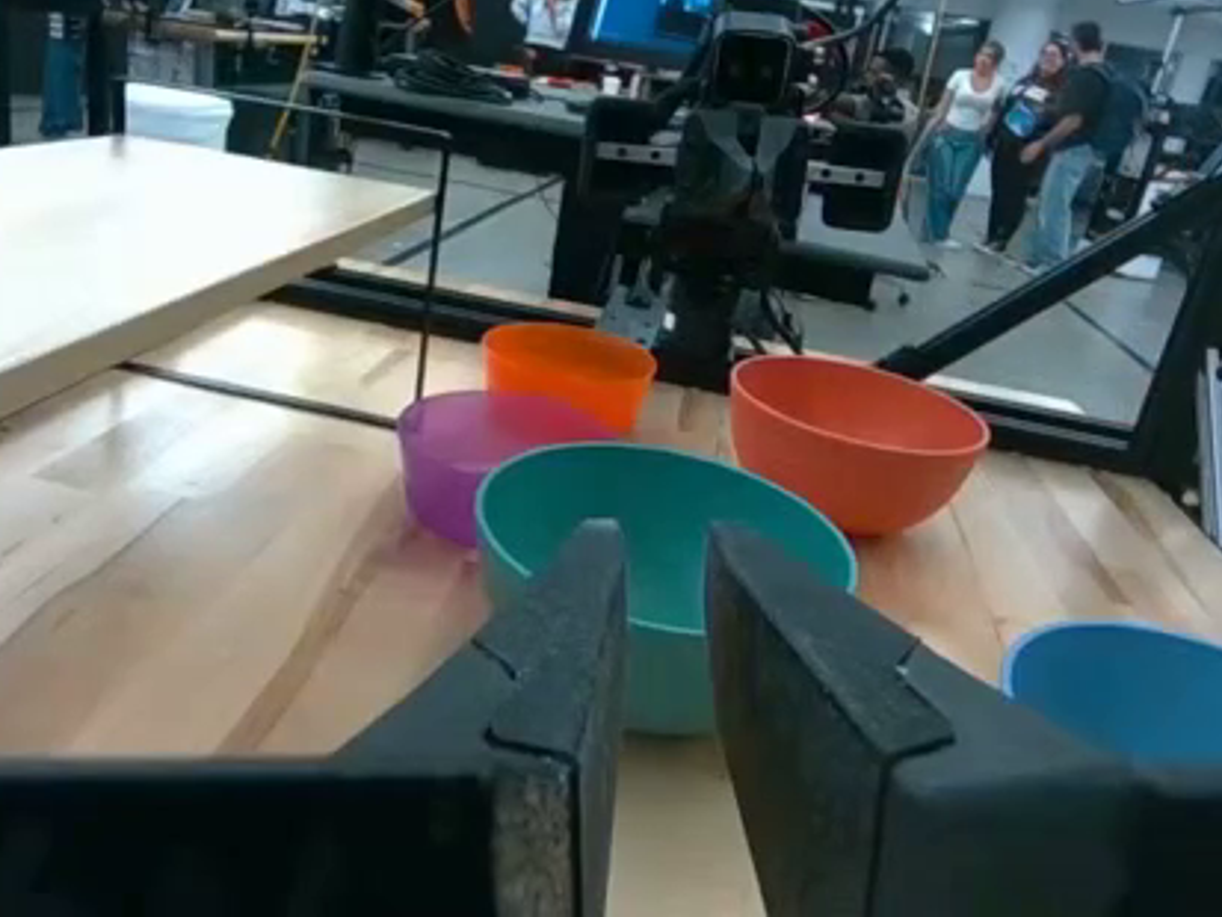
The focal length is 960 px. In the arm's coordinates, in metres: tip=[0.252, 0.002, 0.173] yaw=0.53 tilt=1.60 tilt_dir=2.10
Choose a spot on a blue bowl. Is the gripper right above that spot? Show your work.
Blue bowl: pixel (1173, 699)
Going straight down, the gripper lands: below the image
Error right in the image ~ 0.237 m
Error up in the image ~ 0.202 m
Image right, in the arm's axes = (cos(yaw), sin(yaw)) = (cos(0.53), sin(0.53)) = (0.863, 0.506)
Image up, in the arm's axes = (-sin(yaw), cos(yaw)) = (-0.506, 0.863)
Move = error right * image right + error up * image up = 0.237 * (0.863, 0.506) + 0.202 * (-0.506, 0.863) = (0.102, 0.294) m
Target = tip + move = (0.252, 0.002) + (0.102, 0.294) = (0.354, 0.296) m
Distance to move = sqrt(0.102**2 + 0.294**2) = 0.311 m
Lined up (within 0.02 m)? 0.311 >= 0.02, so no
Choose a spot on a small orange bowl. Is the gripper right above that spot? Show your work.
Small orange bowl: pixel (829, 457)
Going straight down, the gripper lands: below the image
Error right in the image ~ 0.145 m
Error up in the image ~ 0.372 m
Image right, in the arm's axes = (cos(yaw), sin(yaw)) = (cos(0.53), sin(0.53)) = (0.863, 0.506)
Image up, in the arm's axes = (-sin(yaw), cos(yaw)) = (-0.506, 0.863)
Move = error right * image right + error up * image up = 0.145 * (0.863, 0.506) + 0.372 * (-0.506, 0.863) = (-0.063, 0.394) m
Target = tip + move = (0.252, 0.002) + (-0.063, 0.394) = (0.189, 0.396) m
Distance to move = sqrt((-0.063)**2 + 0.394**2) = 0.399 m
Lined up (within 0.02 m)? 0.399 >= 0.02, so no
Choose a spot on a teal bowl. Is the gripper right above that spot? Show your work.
Teal bowl: pixel (667, 489)
Going straight down, the gripper lands: below the image
Error right in the image ~ 0.054 m
Error up in the image ~ 0.314 m
Image right, in the arm's axes = (cos(yaw), sin(yaw)) = (cos(0.53), sin(0.53)) = (0.863, 0.506)
Image up, in the arm's axes = (-sin(yaw), cos(yaw)) = (-0.506, 0.863)
Move = error right * image right + error up * image up = 0.054 * (0.863, 0.506) + 0.314 * (-0.506, 0.863) = (-0.112, 0.298) m
Target = tip + move = (0.252, 0.002) + (-0.112, 0.298) = (0.140, 0.300) m
Distance to move = sqrt((-0.112)**2 + 0.298**2) = 0.318 m
Lined up (within 0.02 m)? 0.318 >= 0.02, so no
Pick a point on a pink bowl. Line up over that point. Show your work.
Pink bowl: pixel (468, 430)
Going straight down, the gripper lands: below the image
Error right in the image ~ -0.047 m
Error up in the image ~ 0.420 m
Image right, in the arm's axes = (cos(yaw), sin(yaw)) = (cos(0.53), sin(0.53)) = (0.863, 0.506)
Image up, in the arm's axes = (-sin(yaw), cos(yaw)) = (-0.506, 0.863)
Move = error right * image right + error up * image up = -0.047 * (0.863, 0.506) + 0.420 * (-0.506, 0.863) = (-0.253, 0.339) m
Target = tip + move = (0.252, 0.002) + (-0.253, 0.339) = (-0.001, 0.341) m
Distance to move = sqrt((-0.253)**2 + 0.339**2) = 0.423 m
Lined up already (within 0.02 m)? 0.423 >= 0.02, so no
